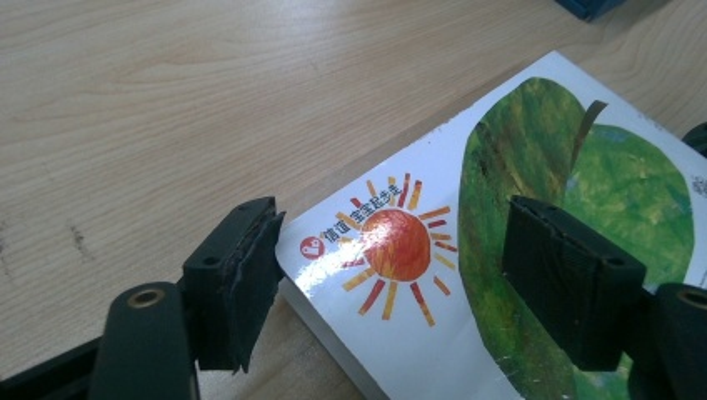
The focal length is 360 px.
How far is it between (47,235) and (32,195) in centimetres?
1.8

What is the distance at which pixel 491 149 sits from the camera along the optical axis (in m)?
0.135

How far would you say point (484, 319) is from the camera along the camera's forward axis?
93mm

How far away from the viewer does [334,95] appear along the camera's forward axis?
172mm

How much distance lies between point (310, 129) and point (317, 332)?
86 millimetres

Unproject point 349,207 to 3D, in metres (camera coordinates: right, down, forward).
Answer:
(-0.001, 0.002, 0.105)

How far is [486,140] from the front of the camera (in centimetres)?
13.8

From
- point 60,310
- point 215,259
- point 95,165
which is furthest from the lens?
point 95,165

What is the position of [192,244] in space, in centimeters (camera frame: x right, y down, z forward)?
(-5.8, 1.6, 13.0)

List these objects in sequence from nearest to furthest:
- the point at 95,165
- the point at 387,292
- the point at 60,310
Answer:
the point at 387,292, the point at 60,310, the point at 95,165

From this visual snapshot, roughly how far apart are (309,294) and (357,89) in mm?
116

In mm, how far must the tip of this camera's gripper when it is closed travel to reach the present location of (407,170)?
19

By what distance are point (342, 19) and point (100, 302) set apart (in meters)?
0.174

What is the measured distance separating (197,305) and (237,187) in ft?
0.268

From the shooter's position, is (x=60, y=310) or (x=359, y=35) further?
(x=359, y=35)

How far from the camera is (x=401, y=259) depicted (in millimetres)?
97

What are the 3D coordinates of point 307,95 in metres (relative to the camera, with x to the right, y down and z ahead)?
(-0.021, -0.049, 0.169)

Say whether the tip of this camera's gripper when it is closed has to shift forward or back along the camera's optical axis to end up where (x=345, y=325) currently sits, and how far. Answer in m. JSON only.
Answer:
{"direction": "back", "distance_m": 0.025}

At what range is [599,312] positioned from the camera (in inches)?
2.63

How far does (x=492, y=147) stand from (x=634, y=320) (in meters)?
0.082

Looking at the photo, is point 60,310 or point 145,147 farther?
point 145,147

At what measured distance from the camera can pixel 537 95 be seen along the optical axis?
0.163m

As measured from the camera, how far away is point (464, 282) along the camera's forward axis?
0.319ft

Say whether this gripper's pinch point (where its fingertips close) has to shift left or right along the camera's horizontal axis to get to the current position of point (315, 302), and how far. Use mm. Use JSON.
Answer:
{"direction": "left", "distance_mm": 20}

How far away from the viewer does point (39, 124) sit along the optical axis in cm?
14.4

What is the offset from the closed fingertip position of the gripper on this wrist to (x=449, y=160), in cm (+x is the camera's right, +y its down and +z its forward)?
(2.3, -2.0, 1.4)

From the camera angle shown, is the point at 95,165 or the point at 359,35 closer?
the point at 95,165
